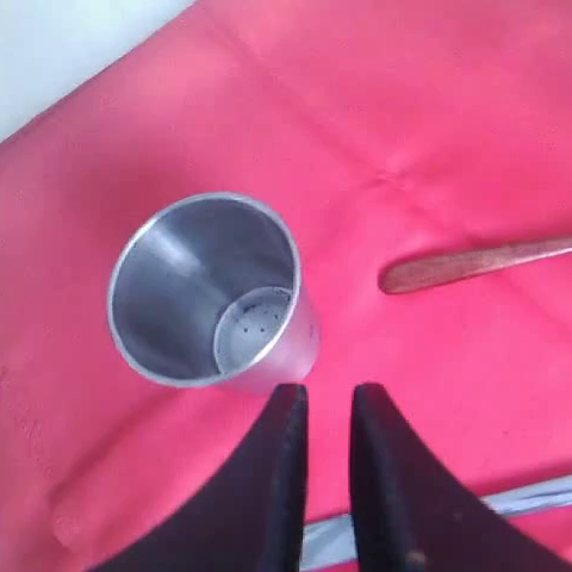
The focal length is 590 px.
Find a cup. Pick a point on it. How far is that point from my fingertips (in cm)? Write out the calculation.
Where the fingertips would meet: pixel (334, 427), depth ≈ 12.0 cm
Cup: pixel (207, 304), depth ≈ 29.1 cm
Ahead = object depth - fingertip depth = 29.1 - 12.0 = 17.1 cm
Right of the fingertips ≈ -6.0 cm
Down from the fingertips ≈ -1.3 cm
Straight-line distance = √(ahead² + right² + down²) = √(17.1² + (-6.0)² + (-1.3)²) = 18.2 cm
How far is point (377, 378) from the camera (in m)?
0.272
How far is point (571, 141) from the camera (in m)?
0.293
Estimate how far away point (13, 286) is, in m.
0.334
